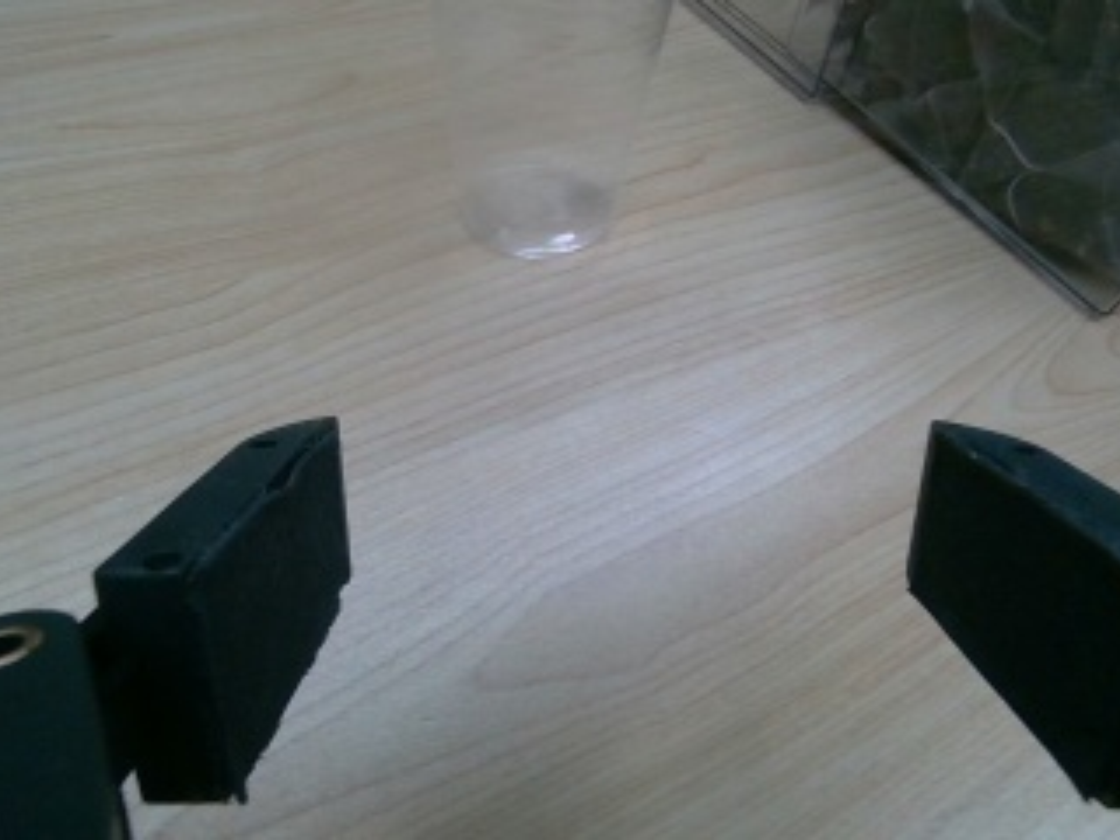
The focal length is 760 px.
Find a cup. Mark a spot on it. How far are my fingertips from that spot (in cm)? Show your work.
Where the fingertips would meet: at (621, 471), depth ≈ 11.4 cm
Cup: at (547, 61), depth ≈ 17.2 cm
Ahead = object depth - fingertip depth = 17.2 - 11.4 = 5.8 cm
Right of the fingertips ≈ -1.2 cm
Down from the fingertips ≈ -8.9 cm
Straight-line distance = √(ahead² + right² + down²) = √(5.8² + (-1.2)² + (-8.9)²) = 10.7 cm
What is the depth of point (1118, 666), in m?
0.065
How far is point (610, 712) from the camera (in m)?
0.146
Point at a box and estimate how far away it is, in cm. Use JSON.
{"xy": [1090, 113], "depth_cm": 21.2}
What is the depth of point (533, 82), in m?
0.177
